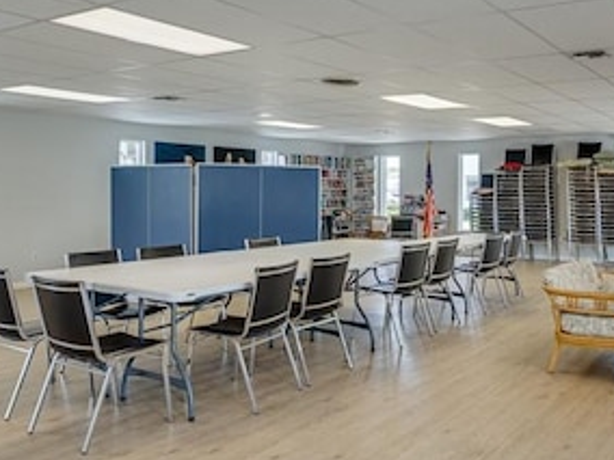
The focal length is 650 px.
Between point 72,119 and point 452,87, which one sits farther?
point 72,119

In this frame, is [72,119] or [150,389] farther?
[72,119]

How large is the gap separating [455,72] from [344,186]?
933cm

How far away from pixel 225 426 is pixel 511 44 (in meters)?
3.08

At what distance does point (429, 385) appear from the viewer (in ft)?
15.0

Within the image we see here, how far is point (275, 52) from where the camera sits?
16.0 feet

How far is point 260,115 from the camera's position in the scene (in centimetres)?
919

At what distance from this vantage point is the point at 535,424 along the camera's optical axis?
372cm

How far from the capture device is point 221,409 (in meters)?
4.25

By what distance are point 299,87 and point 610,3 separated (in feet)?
12.0

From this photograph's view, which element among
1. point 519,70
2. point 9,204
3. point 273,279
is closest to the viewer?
point 273,279

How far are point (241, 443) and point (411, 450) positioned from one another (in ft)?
3.02

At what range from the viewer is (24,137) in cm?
936

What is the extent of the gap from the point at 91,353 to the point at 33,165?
645 centimetres

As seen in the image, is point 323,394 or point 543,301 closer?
point 323,394

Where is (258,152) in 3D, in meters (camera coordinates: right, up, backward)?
(-0.91, 1.60, -13.30)

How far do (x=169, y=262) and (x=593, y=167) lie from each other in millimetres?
7873

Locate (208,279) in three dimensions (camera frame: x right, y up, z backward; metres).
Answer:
(-0.61, -0.31, -4.41)

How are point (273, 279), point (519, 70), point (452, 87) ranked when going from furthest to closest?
point (452, 87) → point (519, 70) → point (273, 279)

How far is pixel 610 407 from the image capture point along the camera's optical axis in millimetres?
3941

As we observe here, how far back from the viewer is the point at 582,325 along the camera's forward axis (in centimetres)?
463

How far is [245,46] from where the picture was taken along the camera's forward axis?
15.4 feet

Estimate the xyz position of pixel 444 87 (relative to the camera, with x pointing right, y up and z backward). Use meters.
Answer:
(1.36, 1.41, -6.20)
